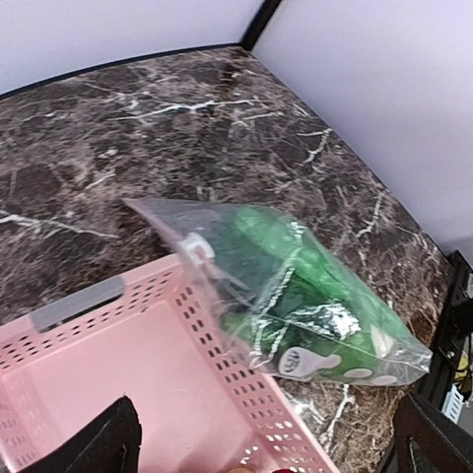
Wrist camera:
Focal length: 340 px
(1) how much further does the gripper need to advance to be level with the pink basket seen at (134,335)
No need to be exact.
Solution: about 18cm
